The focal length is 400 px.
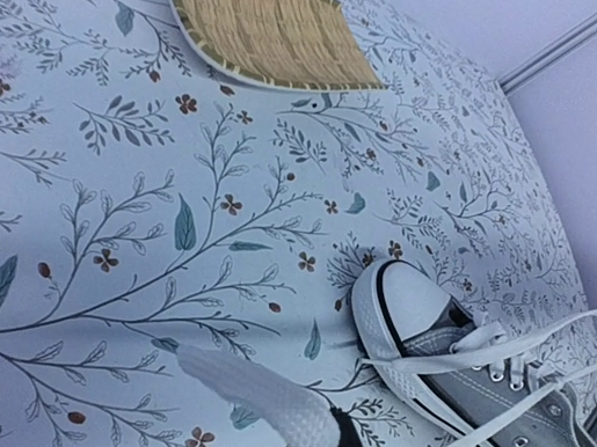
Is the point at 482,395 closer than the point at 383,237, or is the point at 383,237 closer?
the point at 482,395

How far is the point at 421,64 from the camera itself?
0.527m

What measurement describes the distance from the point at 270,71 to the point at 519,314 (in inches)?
14.88

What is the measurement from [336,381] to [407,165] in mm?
232

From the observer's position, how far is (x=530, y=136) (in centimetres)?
75.2

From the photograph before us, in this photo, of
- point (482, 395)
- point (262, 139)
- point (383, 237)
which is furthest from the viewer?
point (383, 237)

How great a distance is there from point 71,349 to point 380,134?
1.056ft

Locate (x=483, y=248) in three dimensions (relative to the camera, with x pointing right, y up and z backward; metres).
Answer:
(0.207, -0.028, -0.409)

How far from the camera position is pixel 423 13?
0.597 m

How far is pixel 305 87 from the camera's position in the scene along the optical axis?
27.8 cm

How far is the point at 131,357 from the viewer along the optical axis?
175 mm

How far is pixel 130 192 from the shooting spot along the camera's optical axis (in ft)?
0.686

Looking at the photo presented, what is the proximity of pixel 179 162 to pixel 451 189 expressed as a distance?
0.304 metres

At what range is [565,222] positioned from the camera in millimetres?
677

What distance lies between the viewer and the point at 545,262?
1.687 feet

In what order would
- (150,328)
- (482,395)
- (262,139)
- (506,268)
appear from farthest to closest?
(506,268) → (262,139) → (482,395) → (150,328)

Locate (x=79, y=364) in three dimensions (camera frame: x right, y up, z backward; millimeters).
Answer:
(-103, -65, -158)

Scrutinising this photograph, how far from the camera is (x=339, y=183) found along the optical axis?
0.311 metres

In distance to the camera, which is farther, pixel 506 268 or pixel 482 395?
pixel 506 268

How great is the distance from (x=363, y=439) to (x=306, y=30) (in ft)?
1.152

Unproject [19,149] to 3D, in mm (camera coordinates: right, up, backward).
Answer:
(-153, 40, -177)

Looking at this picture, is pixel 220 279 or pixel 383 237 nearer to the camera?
pixel 220 279

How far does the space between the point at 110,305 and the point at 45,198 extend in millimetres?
66
